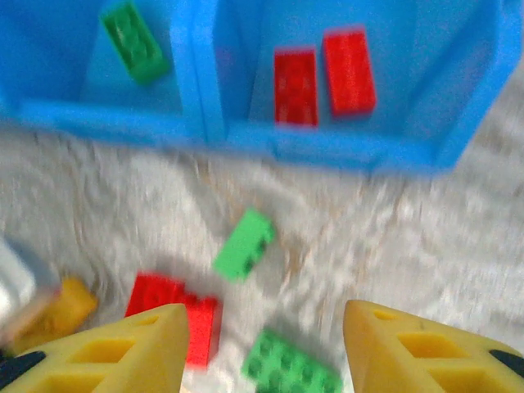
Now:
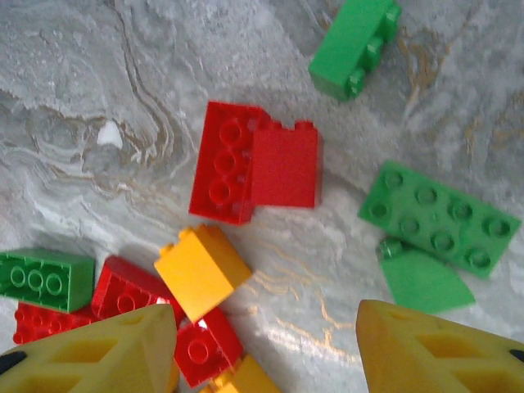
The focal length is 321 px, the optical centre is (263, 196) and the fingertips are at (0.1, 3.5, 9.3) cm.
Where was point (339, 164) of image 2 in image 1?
[234, 321]
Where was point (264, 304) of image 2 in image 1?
out of view
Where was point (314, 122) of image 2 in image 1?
[217, 293]
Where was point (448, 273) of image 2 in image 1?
out of view
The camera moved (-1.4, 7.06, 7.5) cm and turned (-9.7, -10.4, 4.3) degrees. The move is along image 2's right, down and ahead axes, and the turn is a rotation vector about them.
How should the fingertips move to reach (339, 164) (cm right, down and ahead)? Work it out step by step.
Same point in image 1: (234, 321)
Lens distortion: small
Corrected for the turn = (234, 321) rotated by (9.7, 10.4, -4.3) degrees = (300, 261)
Shift in y = 261 - 164 = 97 px
Pixels from centre = 261 - 196 = 65 px
Depth = (focal length * move down - pixels from centre * move ahead) / shift = (321 * 7.06 - 65 * 7.5) / 97 = (2266.26 - 487.5) / 97 = 1778.76 / 97 = 18.3 cm
Right of the camera = (x - centre x) * depth / focal length = (339 - 263) * 18.3 / 321 = 4.3 cm
Down from the camera = (y - centre y) * depth / focal length = (164 - 196) * 18.3 / 321 = -1.8 cm
From the fingertips = (right, down, depth) - fingertips = (4.3, -1.8, 18.3) - (0.1, 3.5, 9.3) = (4.2, -5.3, 9.0) cm
If I closed now, would that point be between the fingertips? no
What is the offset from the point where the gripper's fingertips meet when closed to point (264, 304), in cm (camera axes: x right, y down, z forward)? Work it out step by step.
Same point in image 1: out of view, so can't triangulate
Depth by eye ~ 19.2 cm
Right of the camera = (x - centre x) * depth / focal length = (264 - 263) * 19.2 / 321 = 0.1 cm
Down from the camera = (y - centre y) * depth / focal length = (304 - 196) * 19.2 / 321 = 6.5 cm
From the fingertips = (right, down, depth) - fingertips = (0.1, 6.5, 19.2) - (0.1, 3.5, 9.3) = (0.0, 3.0, 9.9) cm
If I closed now, would that point be between the fingertips? no
